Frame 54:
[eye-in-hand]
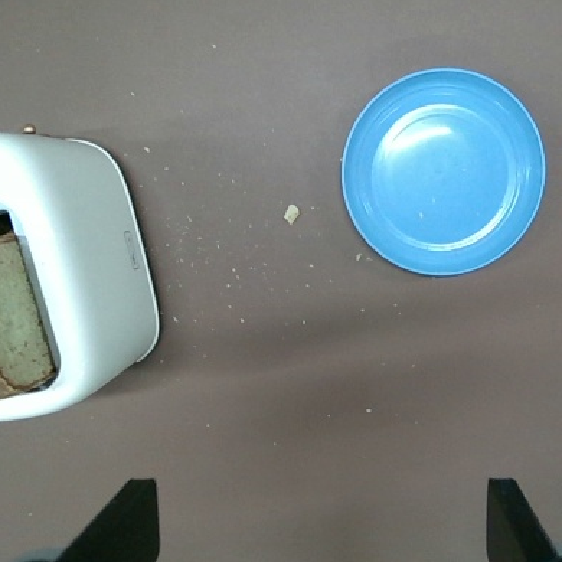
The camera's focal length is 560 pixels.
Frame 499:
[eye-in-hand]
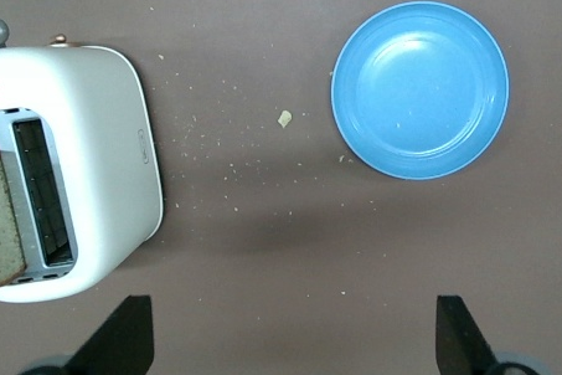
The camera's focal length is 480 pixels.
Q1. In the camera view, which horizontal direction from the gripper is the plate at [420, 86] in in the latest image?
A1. Right.

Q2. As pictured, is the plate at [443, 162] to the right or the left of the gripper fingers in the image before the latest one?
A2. Right.

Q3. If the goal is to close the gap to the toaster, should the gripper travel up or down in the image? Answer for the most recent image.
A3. Up.

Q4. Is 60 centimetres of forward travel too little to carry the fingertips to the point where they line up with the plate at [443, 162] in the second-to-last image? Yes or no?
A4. No.

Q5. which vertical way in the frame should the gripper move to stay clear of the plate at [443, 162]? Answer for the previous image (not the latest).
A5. Down.

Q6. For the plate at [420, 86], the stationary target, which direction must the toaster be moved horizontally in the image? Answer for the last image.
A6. Right.

